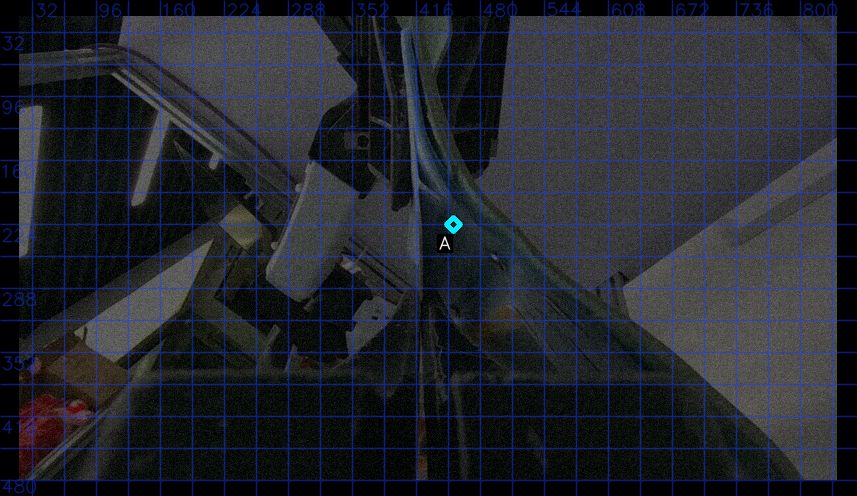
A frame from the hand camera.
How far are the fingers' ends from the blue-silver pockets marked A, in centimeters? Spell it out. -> four centimetres
